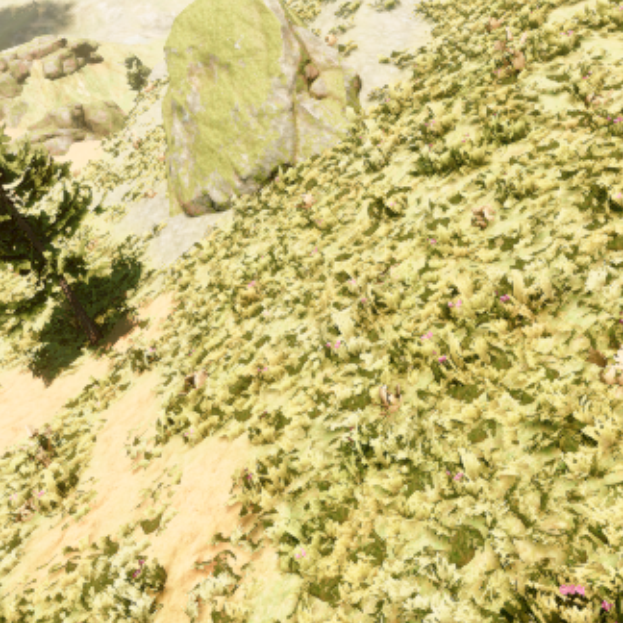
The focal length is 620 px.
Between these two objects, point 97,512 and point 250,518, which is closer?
point 250,518

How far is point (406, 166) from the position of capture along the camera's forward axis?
36.6 feet

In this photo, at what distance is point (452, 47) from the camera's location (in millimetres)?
13048

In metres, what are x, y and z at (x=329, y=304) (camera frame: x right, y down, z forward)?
(0.25, -0.17, 9.69)

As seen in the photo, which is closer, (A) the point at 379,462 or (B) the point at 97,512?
(A) the point at 379,462

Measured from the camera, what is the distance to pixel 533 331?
6655 mm

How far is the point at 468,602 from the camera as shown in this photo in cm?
497

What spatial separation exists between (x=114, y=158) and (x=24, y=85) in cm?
1907

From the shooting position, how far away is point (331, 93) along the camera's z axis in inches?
554

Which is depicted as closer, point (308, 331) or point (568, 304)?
point (568, 304)

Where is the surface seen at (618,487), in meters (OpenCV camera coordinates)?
(2.19, 1.21, 4.92)

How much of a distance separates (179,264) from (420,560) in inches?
399

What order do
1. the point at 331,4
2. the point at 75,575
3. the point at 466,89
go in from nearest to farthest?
the point at 75,575
the point at 466,89
the point at 331,4

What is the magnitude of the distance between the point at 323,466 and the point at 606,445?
2.88 metres

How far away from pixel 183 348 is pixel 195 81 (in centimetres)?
752

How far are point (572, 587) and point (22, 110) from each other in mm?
39068

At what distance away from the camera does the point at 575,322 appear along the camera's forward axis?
21.4 feet

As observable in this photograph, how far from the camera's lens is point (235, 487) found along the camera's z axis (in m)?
7.67

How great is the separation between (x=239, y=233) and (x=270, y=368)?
5144 millimetres

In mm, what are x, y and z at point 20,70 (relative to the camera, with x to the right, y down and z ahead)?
(-18244, -15049, 35228)

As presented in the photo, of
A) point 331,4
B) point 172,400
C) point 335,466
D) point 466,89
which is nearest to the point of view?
point 335,466

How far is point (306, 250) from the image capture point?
11.2 meters

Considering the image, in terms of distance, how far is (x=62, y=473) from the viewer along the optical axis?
10.3 metres
